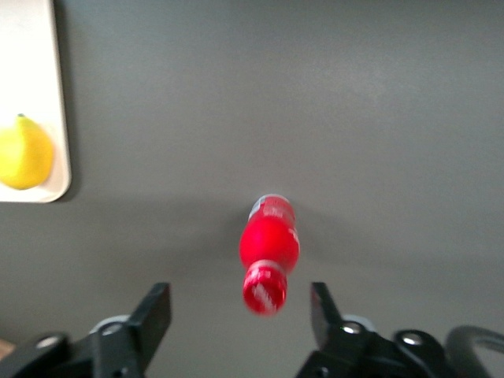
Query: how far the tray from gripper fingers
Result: 0.366 meters
